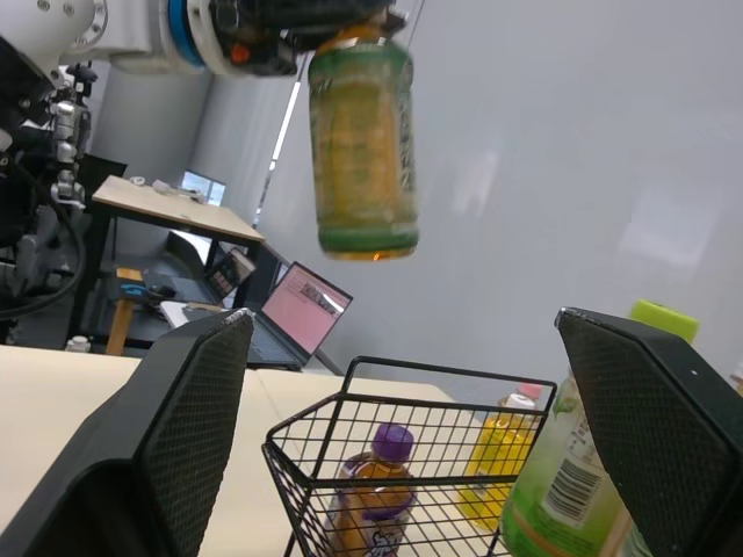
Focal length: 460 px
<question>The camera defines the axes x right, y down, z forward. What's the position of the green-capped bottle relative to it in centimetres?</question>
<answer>-0.6, -10.4, 22.5</answer>
